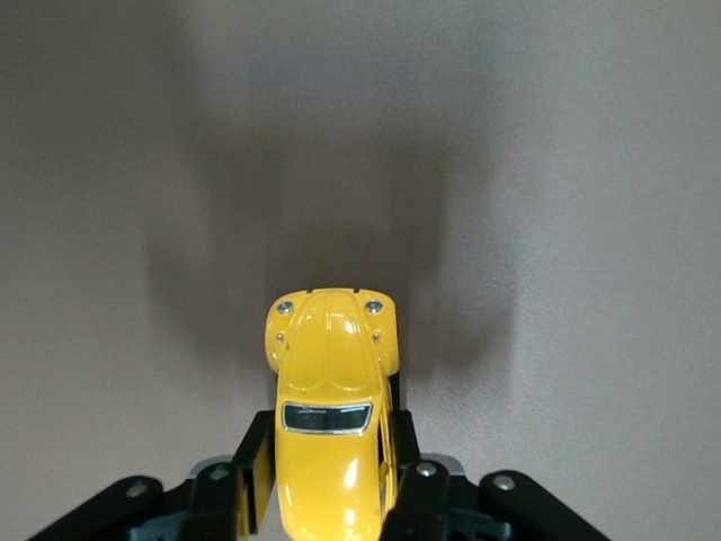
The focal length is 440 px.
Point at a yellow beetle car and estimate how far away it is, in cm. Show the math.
Location: (331, 338)
Edge pixels: (275, 414), (389, 414)
Span in the image = 389 - 275 = 114 px
Physical span ≈ 3.5 cm
Depth = focal length × physical span / span in the image = 440 × 3.5 / 114 = 13.5 cm
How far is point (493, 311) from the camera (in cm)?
15.6
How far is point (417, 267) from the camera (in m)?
0.157
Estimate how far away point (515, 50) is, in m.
0.140
